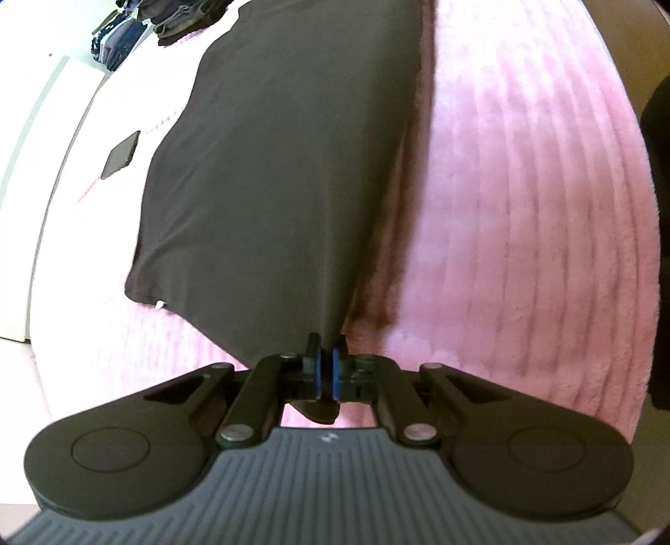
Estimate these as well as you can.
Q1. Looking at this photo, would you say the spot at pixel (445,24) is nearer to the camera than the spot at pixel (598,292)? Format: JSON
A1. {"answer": false}

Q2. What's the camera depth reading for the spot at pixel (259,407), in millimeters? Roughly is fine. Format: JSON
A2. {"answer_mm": 69}

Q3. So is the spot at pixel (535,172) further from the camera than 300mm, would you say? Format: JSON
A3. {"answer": false}

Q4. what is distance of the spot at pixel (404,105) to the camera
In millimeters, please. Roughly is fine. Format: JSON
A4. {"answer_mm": 161}

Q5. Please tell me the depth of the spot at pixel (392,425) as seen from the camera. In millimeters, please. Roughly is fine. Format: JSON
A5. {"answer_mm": 64}

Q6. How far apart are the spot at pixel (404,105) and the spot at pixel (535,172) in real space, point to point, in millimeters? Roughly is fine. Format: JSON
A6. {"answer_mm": 85}

